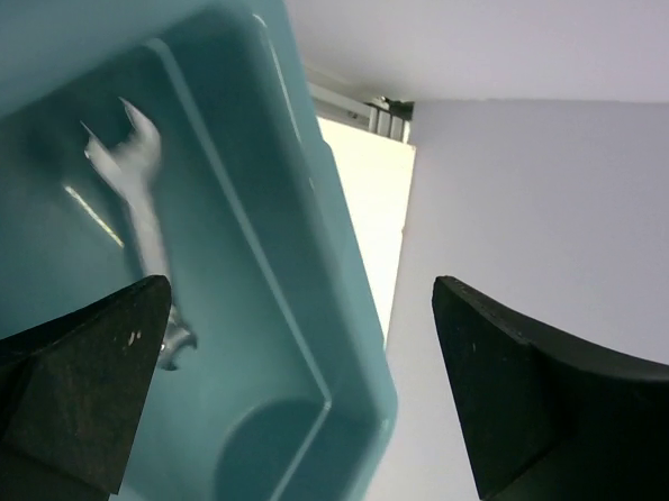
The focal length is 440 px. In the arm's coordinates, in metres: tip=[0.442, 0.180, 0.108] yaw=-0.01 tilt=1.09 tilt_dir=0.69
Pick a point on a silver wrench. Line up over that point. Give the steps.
Silver wrench: at (142, 202)
Where the gripper would land: (131, 241)
Offset right in the image ≈ 0.004 m
Offset up in the image ≈ 0.019 m
Image right, in the arm's axes = (cos(yaw), sin(yaw)) = (cos(-0.01), sin(-0.01)) = (1.000, -0.010)
Image up, in the arm's axes = (-sin(yaw), cos(yaw)) = (0.010, 1.000)
Move = offset right × image right + offset up × image up = 0.004 × (1.000, -0.010) + 0.019 × (0.010, 1.000) = (0.004, 0.019) m
New position = tip + move = (0.442, 0.180) + (0.004, 0.019) = (0.446, 0.199) m
Length of the move = √(0.004² + 0.019²) = 0.019 m
Lined up before moving (within 0.02 m)? 0.019 < 0.02, so yes
